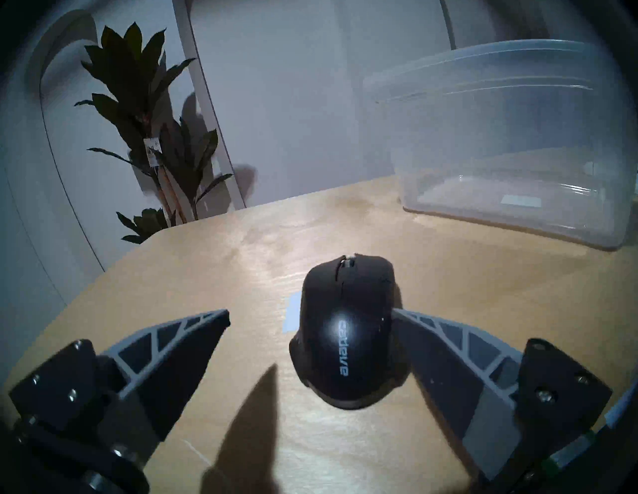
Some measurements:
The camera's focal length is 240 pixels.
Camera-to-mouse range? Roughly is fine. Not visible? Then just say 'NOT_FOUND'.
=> About 11 centimetres.
